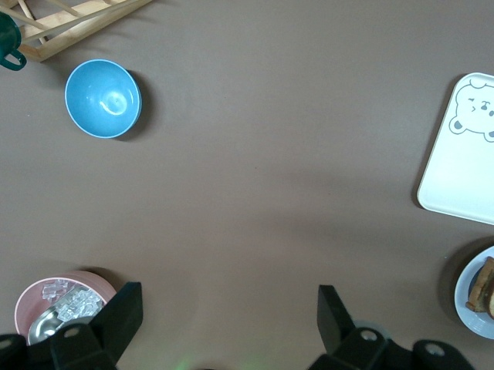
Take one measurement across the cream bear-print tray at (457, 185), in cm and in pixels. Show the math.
Actual span ≈ 25.4 cm
Edges: (455, 85), (455, 216)
Span in pixels = 216 - 85 = 131 px
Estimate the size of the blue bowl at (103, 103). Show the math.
Actual span ≈ 13.5 cm
Edges: (76, 124), (128, 72)
Span in pixels = √((128 - 76)² + (124 - 72)²) = 74 px
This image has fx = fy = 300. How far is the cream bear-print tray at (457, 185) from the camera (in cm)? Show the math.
Depth = focal length × actual span / span in pixels = 300 × 25.4 / 131 = 58.2 cm
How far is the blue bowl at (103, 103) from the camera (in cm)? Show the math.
Depth = focal length × actual span / span in pixels = 300 × 13.5 / 74 = 54.7 cm
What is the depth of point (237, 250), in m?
0.629
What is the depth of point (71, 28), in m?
0.536
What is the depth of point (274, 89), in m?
0.565
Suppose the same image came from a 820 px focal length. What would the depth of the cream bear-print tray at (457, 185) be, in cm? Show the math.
Depth = focal length × actual span / span in pixels = 820 × 25.4 / 131 = 159.0 cm
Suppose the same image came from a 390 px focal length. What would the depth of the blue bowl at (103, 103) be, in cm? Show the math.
Depth = focal length × actual span / span in pixels = 390 × 13.5 / 74 = 71.1 cm
